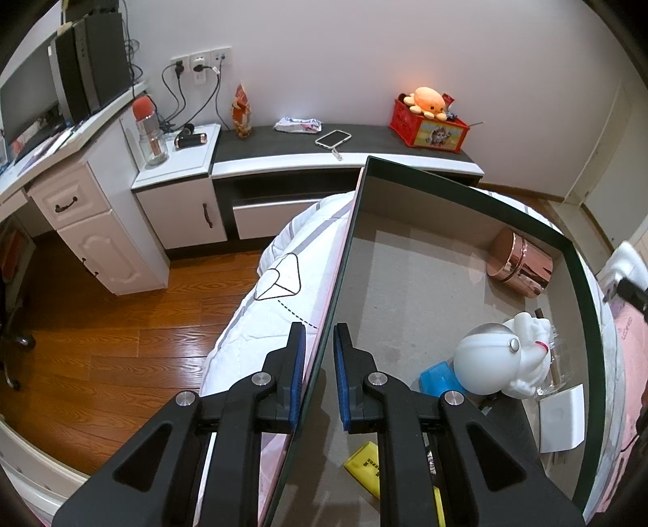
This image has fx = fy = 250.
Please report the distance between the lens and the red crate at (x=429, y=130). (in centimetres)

89.7

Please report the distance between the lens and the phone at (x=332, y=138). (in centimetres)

90.9

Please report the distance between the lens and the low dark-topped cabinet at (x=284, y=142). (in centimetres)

86.8

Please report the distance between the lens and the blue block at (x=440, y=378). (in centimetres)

12.2

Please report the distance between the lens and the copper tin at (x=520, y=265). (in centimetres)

15.3

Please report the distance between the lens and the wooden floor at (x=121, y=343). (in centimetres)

76.8

